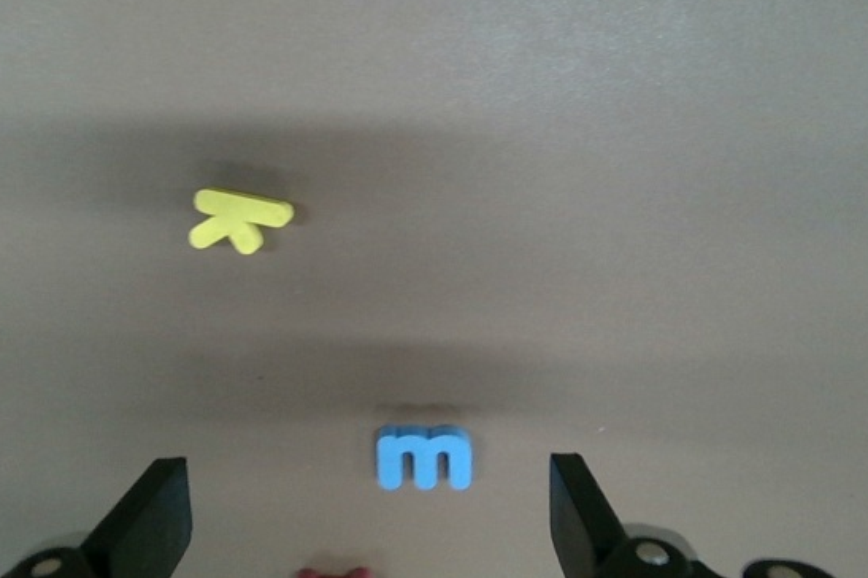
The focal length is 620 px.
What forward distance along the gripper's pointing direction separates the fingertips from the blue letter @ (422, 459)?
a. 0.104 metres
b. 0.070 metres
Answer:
b
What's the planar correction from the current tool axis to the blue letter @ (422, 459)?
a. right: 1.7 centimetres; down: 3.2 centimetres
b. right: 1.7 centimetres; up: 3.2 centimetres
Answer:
a
